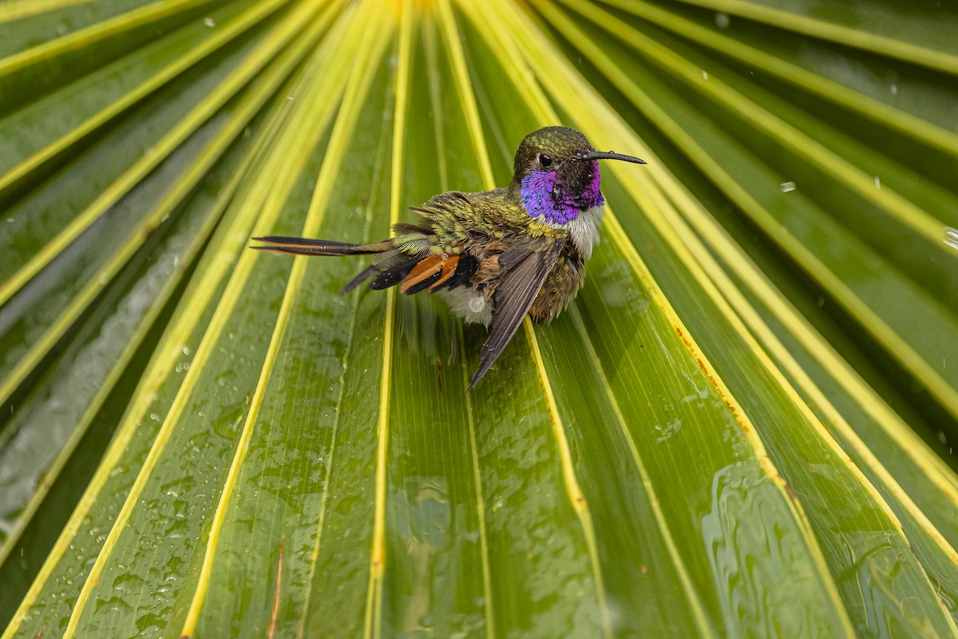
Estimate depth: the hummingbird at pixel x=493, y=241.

14.8 cm

